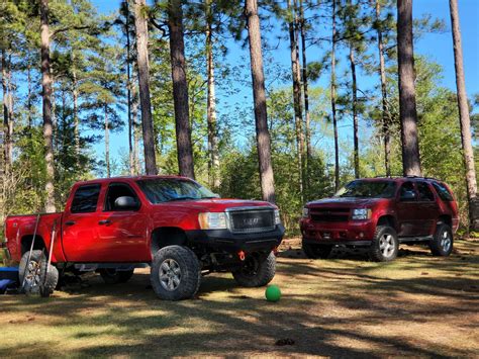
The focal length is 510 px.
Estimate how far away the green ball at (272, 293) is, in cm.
755.1
